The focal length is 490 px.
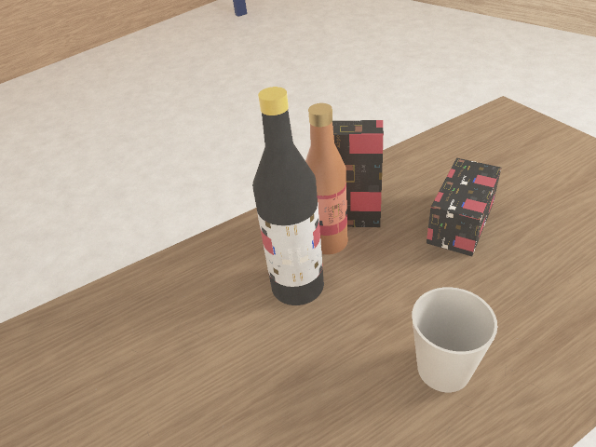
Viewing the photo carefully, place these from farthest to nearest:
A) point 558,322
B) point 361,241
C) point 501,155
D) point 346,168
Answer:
point 501,155
point 361,241
point 346,168
point 558,322

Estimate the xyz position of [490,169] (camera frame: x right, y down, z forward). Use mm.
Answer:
(293, -83, 753)

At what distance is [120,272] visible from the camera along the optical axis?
0.76 metres

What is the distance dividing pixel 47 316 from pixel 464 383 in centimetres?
57.1

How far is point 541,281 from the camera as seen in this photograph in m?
0.68

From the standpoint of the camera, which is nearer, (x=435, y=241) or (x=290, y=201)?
(x=290, y=201)

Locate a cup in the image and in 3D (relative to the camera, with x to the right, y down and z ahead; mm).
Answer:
[453, 331], at (186, 130, 591)

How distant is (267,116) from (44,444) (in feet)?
1.48

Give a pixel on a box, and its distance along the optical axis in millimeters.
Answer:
(463,206), 695 millimeters

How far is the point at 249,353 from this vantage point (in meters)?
0.63

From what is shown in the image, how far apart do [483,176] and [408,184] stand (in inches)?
5.81

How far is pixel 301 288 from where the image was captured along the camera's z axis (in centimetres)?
66.1

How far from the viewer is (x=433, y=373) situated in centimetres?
54.8

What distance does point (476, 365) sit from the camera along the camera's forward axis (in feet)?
1.74

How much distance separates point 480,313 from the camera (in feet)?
1.80

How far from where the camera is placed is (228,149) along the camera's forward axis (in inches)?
90.82

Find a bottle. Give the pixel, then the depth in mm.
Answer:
(328, 180), 659 mm

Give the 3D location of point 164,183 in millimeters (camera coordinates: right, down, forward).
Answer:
(-581, -172, 2146)

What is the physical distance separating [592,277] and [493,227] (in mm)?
150
